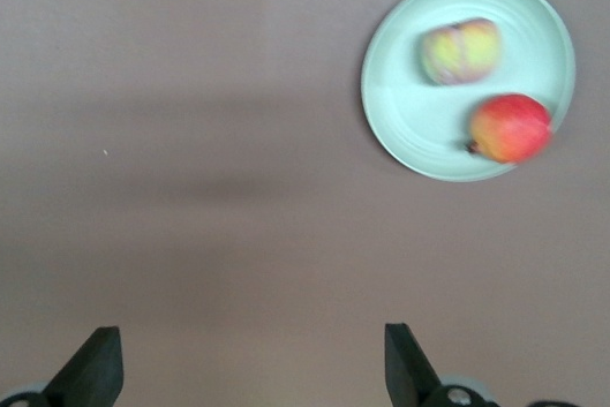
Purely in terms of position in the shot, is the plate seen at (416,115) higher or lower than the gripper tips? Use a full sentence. The plate seen at (416,115) is higher in the shot.
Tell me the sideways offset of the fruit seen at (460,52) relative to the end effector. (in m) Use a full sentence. Lining my fingers up with the fruit seen at (460,52) takes a sideways move of 0.189m right.
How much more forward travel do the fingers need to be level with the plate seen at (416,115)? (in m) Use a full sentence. For the fingertips to be even with the plate seen at (416,115), the arm must advance 0.370m.
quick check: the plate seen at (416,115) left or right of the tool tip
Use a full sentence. To bring the tool in line with the plate seen at (416,115), nudge it right.
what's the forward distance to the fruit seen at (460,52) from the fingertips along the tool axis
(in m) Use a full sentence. Along the tool axis, the fruit seen at (460,52) sits beyond the tool tip by 0.292m.
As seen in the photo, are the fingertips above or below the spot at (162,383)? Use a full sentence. The fingertips appear above the spot at (162,383) in the photo.
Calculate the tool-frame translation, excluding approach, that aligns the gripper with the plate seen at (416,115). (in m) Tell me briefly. Shift 0.172m right and 0.080m up.
